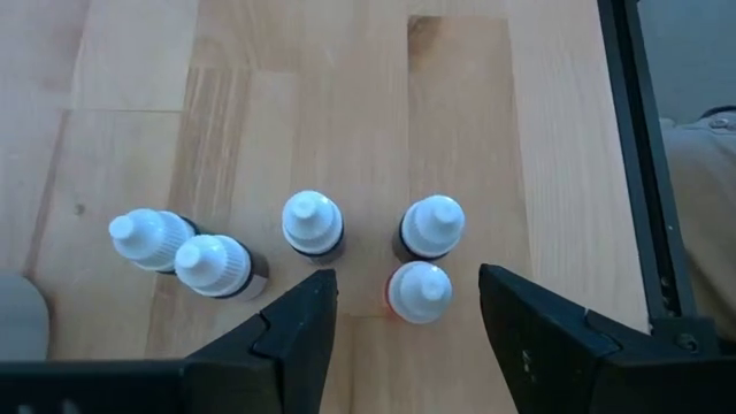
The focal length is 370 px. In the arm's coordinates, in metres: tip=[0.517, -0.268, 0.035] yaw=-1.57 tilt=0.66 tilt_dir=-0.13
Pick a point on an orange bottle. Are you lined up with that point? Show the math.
Orange bottle: pixel (419, 291)
Where the gripper would land if it went straight down: (405, 276)
Gap right in the image ≈ 0.001 m
Gap up in the image ≈ -0.006 m
Image right, in the arm's axes = (cos(yaw), sin(yaw)) = (cos(-1.57), sin(-1.57)) = (0.001, -1.000)
Image up, in the arm's axes = (-sin(yaw), cos(yaw)) = (1.000, 0.001)
Move = gap right × image right + gap up × image up = 0.001 × (0.001, -1.000) + (-0.006) × (1.000, 0.001) = (-0.006, -0.001) m
Goal = tip + move = (0.517, -0.268) + (-0.006, -0.001) = (0.511, -0.269) m
Distance to move = √((-0.006)² + (-0.001)²) = 0.006 m
Lined up (within 0.02 m)? 0.006 < 0.02, so yes
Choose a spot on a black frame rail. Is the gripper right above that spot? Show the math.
Black frame rail: pixel (638, 173)
Where the gripper would land if it went straight down: (405, 276)
Gap right in the image ≈ 0.105 m
Gap up in the image ≈ 0.046 m
Image right, in the arm's axes = (cos(yaw), sin(yaw)) = (cos(-1.57), sin(-1.57)) = (0.001, -1.000)
Image up, in the arm's axes = (-sin(yaw), cos(yaw)) = (1.000, 0.001)
Move = gap right × image right + gap up × image up = 0.105 × (0.001, -1.000) + 0.046 × (1.000, 0.001) = (0.046, -0.105) m
Goal = tip + move = (0.517, -0.268) + (0.046, -0.105) = (0.563, -0.373) m
Distance to move = √(0.046² + (-0.105)²) = 0.115 m
Lined up (within 0.02 m)? 0.115 ≥ 0.02, so no
